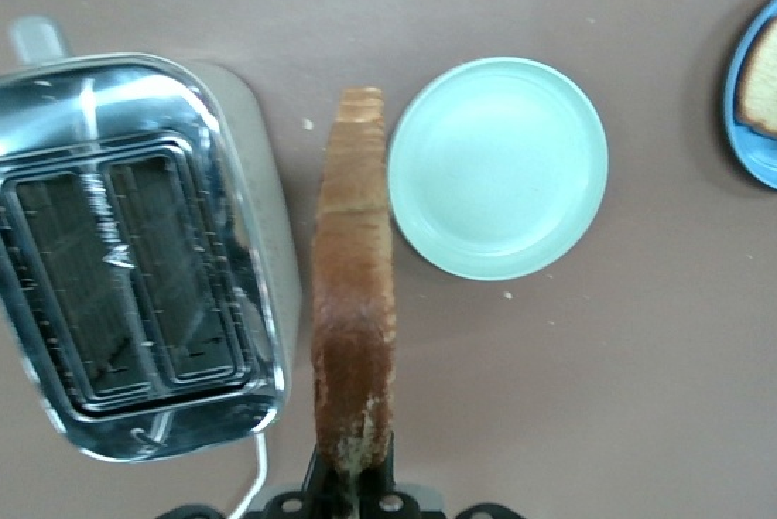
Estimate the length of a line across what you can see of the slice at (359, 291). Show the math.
Physical span ≈ 1.9 cm
Opposite edges: (312, 291), (393, 291)
Span in the image = 393 - 312 = 81 px
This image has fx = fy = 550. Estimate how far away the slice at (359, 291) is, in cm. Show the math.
Depth = focal length × physical span / span in the image = 550 × 1.9 / 81 = 12.9 cm
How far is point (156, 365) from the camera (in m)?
0.337
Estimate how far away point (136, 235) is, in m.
0.326
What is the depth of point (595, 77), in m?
0.495
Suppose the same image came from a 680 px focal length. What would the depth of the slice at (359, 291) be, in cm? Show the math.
Depth = focal length × physical span / span in the image = 680 × 1.9 / 81 = 16.0 cm
